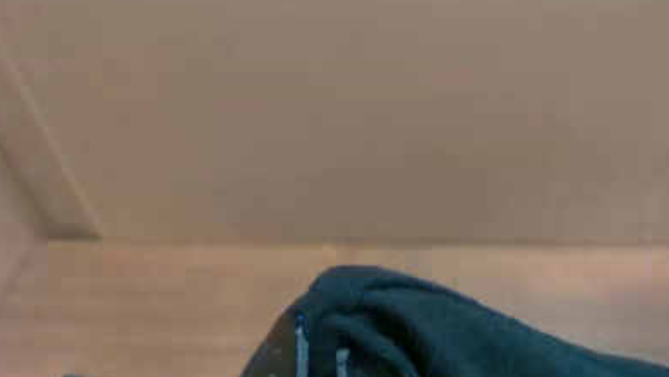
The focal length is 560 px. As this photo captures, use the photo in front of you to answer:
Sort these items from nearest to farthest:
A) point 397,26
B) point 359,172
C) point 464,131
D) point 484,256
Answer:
point 397,26
point 464,131
point 359,172
point 484,256

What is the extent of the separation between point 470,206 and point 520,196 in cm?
6.8

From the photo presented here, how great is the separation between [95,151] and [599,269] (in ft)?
2.371

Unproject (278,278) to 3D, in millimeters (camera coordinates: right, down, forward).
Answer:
(-81, 130, 822)

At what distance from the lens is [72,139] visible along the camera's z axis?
757 millimetres

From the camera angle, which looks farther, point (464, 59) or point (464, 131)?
point (464, 131)

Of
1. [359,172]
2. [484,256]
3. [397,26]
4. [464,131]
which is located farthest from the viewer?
[484,256]

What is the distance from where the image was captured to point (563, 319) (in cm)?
73.9

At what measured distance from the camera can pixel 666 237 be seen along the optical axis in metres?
0.801

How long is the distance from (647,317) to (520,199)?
215mm

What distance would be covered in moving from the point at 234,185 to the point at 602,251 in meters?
0.537

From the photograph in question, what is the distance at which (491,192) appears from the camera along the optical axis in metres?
0.766

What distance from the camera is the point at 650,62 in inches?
24.13

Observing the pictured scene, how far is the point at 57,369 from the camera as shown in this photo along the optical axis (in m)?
0.745

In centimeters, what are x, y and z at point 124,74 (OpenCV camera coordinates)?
(-25.9, -14.1, 67.4)

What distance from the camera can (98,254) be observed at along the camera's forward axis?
34.72 inches

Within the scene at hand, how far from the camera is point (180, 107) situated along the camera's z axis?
702 mm

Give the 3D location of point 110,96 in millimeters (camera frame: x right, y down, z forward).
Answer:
(-286, -117, 699)

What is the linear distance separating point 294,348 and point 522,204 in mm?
748

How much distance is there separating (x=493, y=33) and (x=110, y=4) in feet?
1.399

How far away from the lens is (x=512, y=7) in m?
0.578

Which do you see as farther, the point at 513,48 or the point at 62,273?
the point at 62,273

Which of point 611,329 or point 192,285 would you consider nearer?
point 611,329
